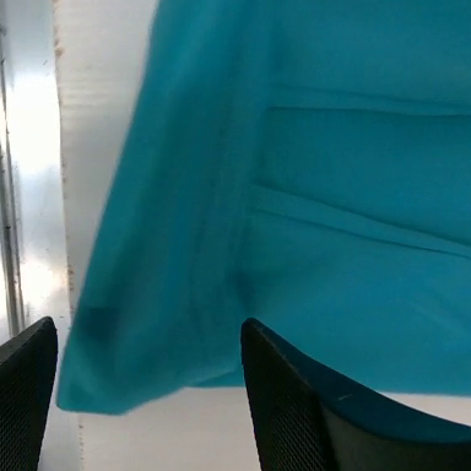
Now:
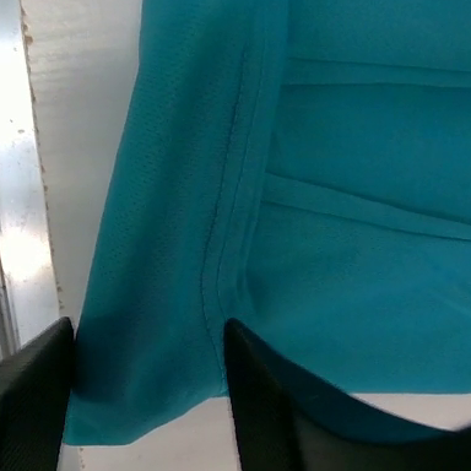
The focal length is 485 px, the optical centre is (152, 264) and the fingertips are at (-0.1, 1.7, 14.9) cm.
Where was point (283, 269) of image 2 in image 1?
[269, 269]
